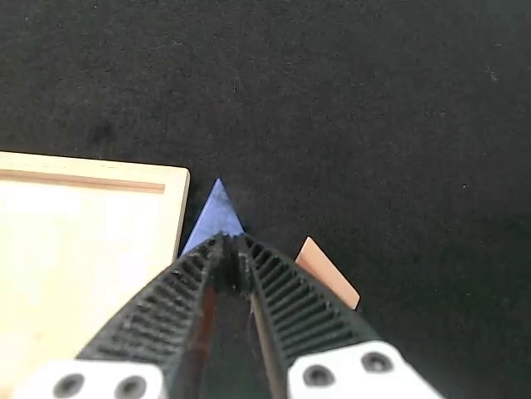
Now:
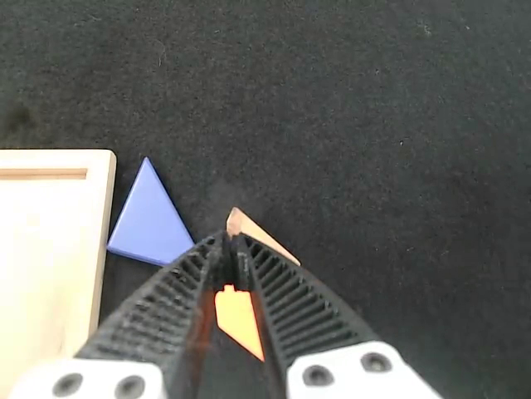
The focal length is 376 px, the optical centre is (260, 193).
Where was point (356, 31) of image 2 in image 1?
[423, 71]
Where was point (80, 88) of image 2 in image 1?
[160, 108]
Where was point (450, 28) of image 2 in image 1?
[516, 76]
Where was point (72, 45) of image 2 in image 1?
[154, 66]
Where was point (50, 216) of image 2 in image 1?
[126, 226]
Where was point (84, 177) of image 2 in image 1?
[161, 192]
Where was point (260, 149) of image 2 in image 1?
[326, 179]
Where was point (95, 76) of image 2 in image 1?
[174, 97]
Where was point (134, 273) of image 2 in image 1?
hidden
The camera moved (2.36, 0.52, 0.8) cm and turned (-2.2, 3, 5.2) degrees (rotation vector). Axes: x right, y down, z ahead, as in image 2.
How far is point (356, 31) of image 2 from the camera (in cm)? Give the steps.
Same point in image 1: (423, 71)
Lens distortion: small
With the camera's turn undone = (423, 71) rotated by (2.2, -3, -5.2) degrees = (390, 44)
Shift in x = 390 - 356 = 34 px
Pixels from centre = 390 - 260 = 130 px
Depth = (focal length * move right - pixels from centre * move ahead) / shift = (376 * 2.36 - 130 * 0.8) / 34 = (887.36 - 104) / 34 = 783.36 / 34 = 23.0 cm
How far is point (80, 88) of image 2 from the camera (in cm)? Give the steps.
Same point in image 1: (160, 108)
Lens distortion: small
With the camera's turn undone = (160, 108) rotated by (2.2, -3, -5.2) degrees = (129, 102)
Shift in x = 129 - 80 = 49 px
Pixels from centre = 129 - 260 = -131 px
Depth = (focal length * move right - pixels from centre * move ahead) / shift = (376 * 2.36 - (-131) * 0.8) / 49 = (887.36 - (-104.8)) / 49 = 992.16 / 49 = 20.2 cm
